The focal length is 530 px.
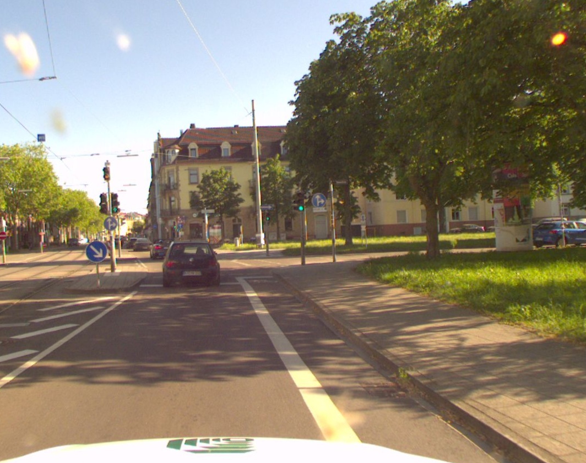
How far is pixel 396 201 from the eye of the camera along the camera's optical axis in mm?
80034

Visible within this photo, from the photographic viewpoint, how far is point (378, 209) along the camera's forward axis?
81.6 metres

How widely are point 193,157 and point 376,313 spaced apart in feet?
218

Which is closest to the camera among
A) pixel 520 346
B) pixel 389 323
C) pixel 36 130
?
pixel 520 346

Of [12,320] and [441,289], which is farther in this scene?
[441,289]

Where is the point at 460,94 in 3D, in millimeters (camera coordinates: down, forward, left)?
(-2171, 9236, -2576)

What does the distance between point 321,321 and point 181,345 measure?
116 inches

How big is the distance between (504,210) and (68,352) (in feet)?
68.0

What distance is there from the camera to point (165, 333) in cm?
804

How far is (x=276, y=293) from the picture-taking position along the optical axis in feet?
44.5

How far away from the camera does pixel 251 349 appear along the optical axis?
23.1ft

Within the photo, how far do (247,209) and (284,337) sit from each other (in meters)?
67.4

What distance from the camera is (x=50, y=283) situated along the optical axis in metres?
17.2

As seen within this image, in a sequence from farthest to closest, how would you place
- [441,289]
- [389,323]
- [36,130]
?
[36,130] > [441,289] > [389,323]

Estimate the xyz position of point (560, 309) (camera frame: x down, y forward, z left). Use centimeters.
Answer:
(109, 833, -367)

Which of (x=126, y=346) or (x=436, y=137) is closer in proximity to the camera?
(x=126, y=346)

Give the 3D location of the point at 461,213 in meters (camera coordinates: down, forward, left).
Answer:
(-2.51, 82.68, -23.27)

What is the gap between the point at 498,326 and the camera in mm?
7839

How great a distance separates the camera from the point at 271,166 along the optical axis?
6083 centimetres

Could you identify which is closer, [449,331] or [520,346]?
[520,346]

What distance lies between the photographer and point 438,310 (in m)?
9.36

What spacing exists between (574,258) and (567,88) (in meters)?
11.3

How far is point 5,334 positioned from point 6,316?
87.3 inches
